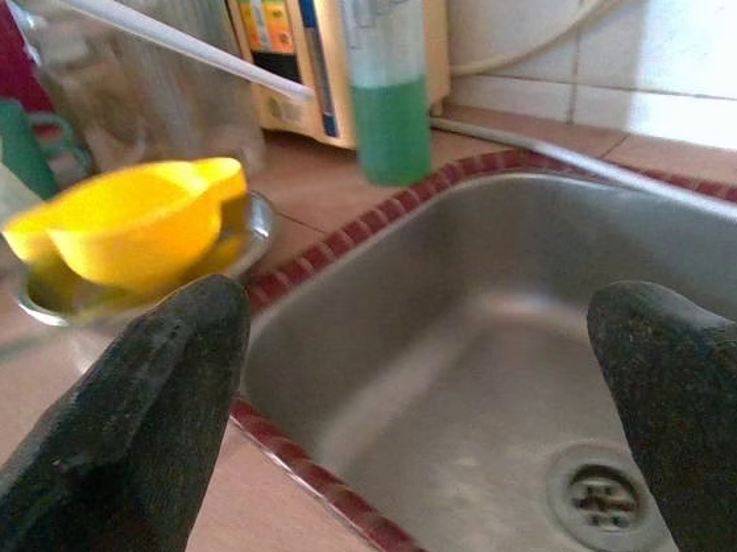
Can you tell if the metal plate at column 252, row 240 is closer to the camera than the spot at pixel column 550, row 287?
Yep
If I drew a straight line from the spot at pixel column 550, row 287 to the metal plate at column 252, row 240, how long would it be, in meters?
0.279 m
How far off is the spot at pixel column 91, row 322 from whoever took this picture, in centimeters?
28.9 cm
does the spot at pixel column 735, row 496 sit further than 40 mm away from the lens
Yep
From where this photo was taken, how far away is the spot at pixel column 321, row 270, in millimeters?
365 mm
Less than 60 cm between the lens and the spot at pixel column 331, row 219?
Yep
